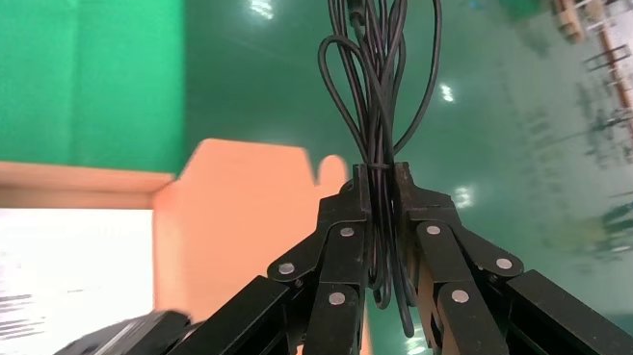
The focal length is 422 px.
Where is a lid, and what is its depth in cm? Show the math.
Pixel: (233, 217)
Endpoints: (154, 304), (292, 146)
Span in pixels = sqrt((292 - 154)^2 + (304 - 146)^2) = 210 px
Physical span: about 22.1 cm
Depth = focal length * physical span / span in pixels = 422 * 22.1 / 210 = 44.4 cm
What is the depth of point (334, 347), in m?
0.08
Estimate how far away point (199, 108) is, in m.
0.50
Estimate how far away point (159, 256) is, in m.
0.41
